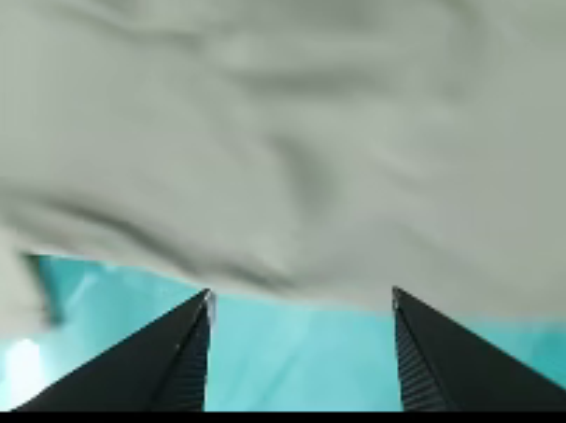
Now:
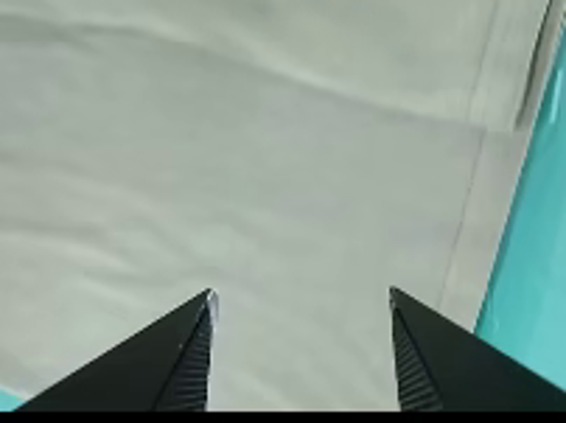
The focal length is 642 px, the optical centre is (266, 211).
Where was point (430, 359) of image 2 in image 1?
on the gripper
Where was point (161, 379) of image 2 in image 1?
on the gripper
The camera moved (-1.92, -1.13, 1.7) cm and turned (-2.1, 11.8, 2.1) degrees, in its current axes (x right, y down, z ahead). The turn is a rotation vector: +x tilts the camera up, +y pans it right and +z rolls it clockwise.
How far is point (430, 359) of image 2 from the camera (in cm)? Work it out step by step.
Match in image 1: it moves with the camera, so can't triangulate
Estimated depth ≈ 13.5 cm
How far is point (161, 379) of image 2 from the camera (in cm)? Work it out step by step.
Match in image 1: it moves with the camera, so can't triangulate
Estimated depth ≈ 11.8 cm
